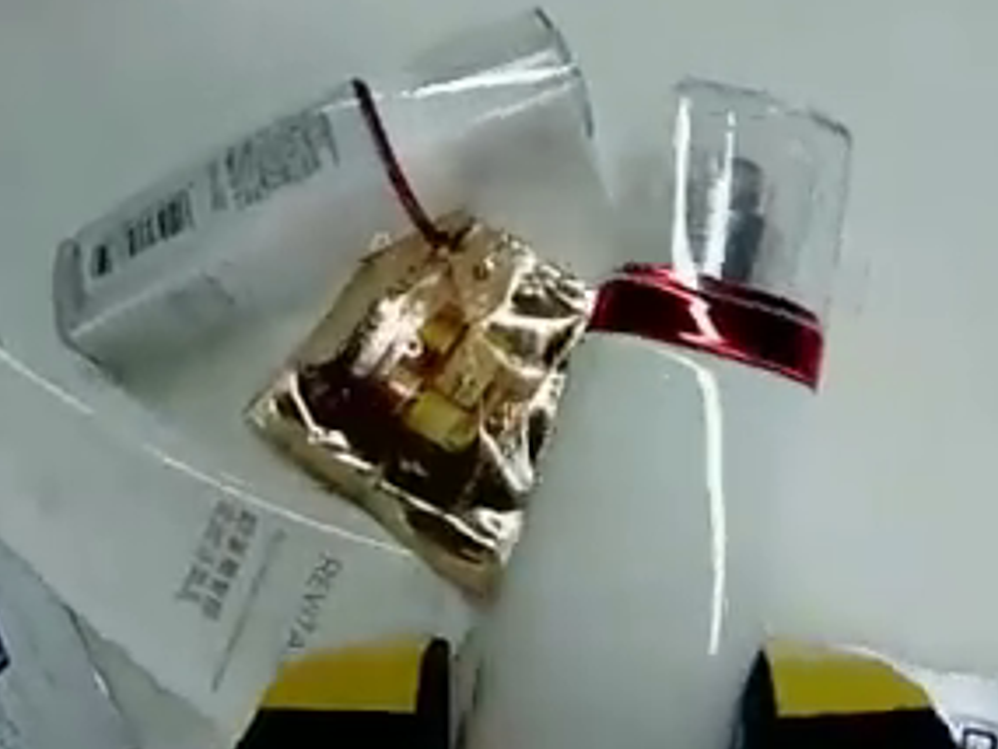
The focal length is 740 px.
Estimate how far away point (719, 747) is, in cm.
8.8
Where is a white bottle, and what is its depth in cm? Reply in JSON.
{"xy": [621, 512], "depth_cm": 9.6}
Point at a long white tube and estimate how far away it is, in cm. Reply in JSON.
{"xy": [141, 512], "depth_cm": 11.7}
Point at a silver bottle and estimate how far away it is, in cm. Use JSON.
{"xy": [281, 197], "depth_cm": 13.1}
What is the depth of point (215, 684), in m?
0.111
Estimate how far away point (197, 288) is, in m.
0.133
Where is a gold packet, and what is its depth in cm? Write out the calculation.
Location: (414, 383)
Edges: (364, 507), (552, 262)
Span in pixels = √((552 − 364)² + (507 − 262)²) = 309 px
Real span ≈ 6.1 cm
Depth = focal length × real span ÷ span in pixels = 740 × 6.1 ÷ 309 = 14.6 cm
